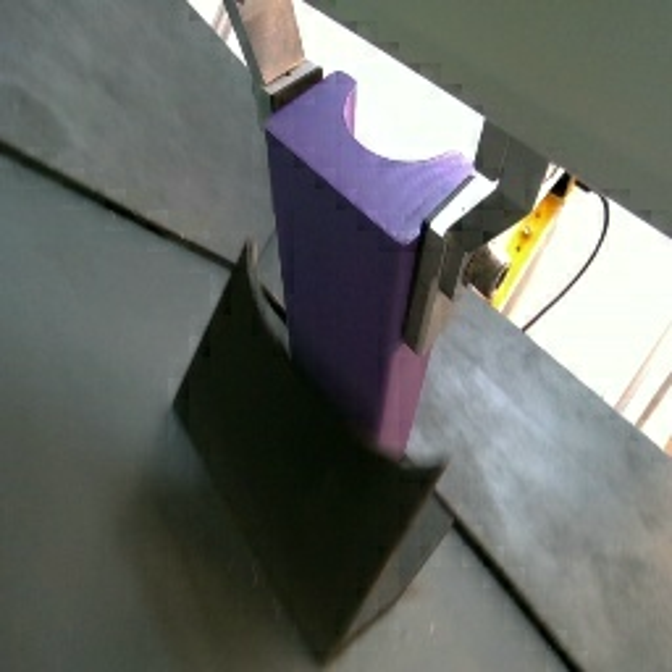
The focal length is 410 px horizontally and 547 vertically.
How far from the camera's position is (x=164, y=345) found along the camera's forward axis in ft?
0.822

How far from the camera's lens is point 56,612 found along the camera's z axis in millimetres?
108

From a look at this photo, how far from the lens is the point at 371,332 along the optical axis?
0.132m

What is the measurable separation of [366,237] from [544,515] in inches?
12.64

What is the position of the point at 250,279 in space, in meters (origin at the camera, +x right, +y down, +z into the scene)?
(-0.036, -0.021, 0.193)

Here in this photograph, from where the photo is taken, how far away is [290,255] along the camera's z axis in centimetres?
14.7

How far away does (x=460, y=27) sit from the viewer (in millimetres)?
68

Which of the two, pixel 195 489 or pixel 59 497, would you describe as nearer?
pixel 59 497

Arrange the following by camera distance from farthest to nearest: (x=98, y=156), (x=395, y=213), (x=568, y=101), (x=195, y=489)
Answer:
(x=98, y=156)
(x=195, y=489)
(x=395, y=213)
(x=568, y=101)

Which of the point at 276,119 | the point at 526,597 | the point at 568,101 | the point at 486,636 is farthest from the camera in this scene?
the point at 526,597

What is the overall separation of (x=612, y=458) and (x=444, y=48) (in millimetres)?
412

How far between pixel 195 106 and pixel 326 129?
371mm

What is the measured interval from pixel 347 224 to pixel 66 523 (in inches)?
4.38

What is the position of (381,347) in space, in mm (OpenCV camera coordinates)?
(17, 2, 132)

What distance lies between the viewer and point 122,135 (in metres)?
0.364

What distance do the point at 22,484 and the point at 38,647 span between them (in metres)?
0.043

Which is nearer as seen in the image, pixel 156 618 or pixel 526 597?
pixel 156 618

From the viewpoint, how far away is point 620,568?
32.8cm

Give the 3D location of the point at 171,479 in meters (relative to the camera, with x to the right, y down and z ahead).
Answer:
(-0.066, 0.044, 0.173)

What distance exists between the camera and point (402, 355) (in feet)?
0.461

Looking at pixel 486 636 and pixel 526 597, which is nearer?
pixel 486 636

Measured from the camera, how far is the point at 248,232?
19.68 inches

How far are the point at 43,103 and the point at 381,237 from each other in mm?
328
